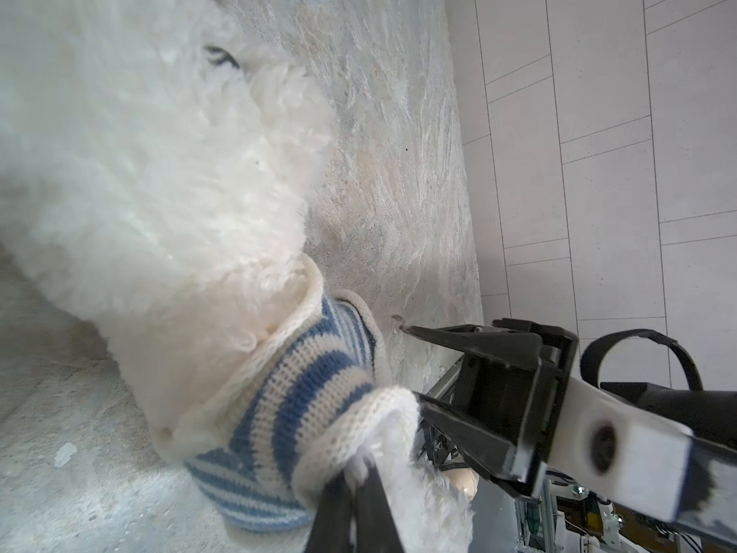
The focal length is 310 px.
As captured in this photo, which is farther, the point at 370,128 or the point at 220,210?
the point at 370,128

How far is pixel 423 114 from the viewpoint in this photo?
1.702 ft

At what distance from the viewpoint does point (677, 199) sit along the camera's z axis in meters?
0.576

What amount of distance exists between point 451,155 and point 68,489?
65.0 centimetres

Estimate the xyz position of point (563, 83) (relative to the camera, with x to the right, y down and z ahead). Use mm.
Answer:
(375, -347, 642)

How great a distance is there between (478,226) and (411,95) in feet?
1.179

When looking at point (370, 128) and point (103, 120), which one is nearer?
point (103, 120)

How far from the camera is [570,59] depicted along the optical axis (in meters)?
0.632

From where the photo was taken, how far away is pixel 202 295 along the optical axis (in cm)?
8.9

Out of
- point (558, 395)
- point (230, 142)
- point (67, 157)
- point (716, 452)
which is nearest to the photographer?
point (67, 157)

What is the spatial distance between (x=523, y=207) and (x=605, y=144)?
6.42 inches

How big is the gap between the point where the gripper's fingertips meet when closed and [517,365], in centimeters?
13.3

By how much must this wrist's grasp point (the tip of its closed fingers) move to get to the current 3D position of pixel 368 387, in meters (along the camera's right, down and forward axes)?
(0.006, -0.023, 0.006)

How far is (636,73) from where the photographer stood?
0.587m

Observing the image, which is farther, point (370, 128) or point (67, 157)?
point (370, 128)

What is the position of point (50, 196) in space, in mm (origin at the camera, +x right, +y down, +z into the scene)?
(-75, -18, 70)

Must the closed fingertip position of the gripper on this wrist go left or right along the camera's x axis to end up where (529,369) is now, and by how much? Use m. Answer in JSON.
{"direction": "right", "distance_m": 0.101}

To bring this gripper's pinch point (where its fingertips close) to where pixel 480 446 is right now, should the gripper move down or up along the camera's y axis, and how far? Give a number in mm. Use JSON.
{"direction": "down", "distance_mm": 37}

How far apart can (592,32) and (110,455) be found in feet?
2.845

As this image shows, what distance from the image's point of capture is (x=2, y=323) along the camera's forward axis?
11.9 cm

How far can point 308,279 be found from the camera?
107 millimetres

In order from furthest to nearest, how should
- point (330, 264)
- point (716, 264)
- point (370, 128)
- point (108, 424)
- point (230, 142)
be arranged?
point (716, 264) > point (370, 128) > point (330, 264) > point (108, 424) > point (230, 142)

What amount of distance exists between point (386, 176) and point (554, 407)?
0.989ft

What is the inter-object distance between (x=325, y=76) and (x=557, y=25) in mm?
573

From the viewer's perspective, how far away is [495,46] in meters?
0.694

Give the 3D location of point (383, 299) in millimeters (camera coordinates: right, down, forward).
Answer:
(16, 27, 366)

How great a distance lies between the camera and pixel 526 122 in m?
0.680
